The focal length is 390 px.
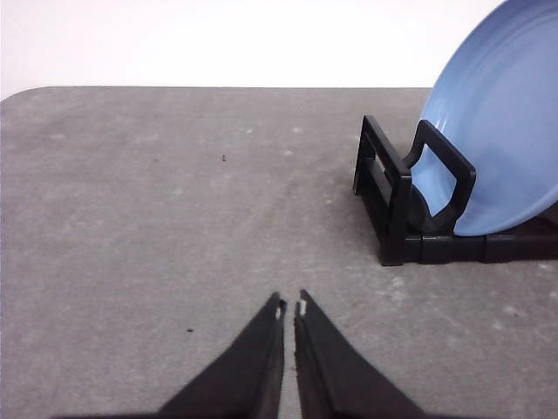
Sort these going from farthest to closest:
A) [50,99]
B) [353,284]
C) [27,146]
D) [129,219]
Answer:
[50,99], [27,146], [129,219], [353,284]

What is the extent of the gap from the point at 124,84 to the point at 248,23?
24.0cm

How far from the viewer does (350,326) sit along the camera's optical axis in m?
0.260

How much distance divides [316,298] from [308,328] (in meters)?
0.183

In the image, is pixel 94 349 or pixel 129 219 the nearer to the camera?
pixel 94 349

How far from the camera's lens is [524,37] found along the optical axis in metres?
0.326

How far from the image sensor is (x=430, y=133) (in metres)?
0.347

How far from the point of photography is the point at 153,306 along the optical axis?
269 millimetres

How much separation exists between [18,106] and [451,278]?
0.633 meters

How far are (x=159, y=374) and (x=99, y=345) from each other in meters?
0.045

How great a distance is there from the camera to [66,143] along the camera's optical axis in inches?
19.14

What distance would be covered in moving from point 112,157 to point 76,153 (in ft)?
0.151

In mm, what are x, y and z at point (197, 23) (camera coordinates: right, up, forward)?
(-149, 299, 640)

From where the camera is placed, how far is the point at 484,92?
36.6 centimetres

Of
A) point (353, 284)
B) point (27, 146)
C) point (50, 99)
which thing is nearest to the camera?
point (353, 284)

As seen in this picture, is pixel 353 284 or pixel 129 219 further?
pixel 129 219

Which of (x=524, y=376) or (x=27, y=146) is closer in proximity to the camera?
(x=524, y=376)

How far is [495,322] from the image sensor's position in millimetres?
266

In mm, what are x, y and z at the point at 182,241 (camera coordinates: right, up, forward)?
(-90, -27, 330)

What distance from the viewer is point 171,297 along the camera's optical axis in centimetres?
27.7

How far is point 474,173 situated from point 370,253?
3.90 inches

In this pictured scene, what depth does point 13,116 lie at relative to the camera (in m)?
0.558

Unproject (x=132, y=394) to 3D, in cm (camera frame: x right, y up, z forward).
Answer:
(-8.5, -10.1, 21.6)
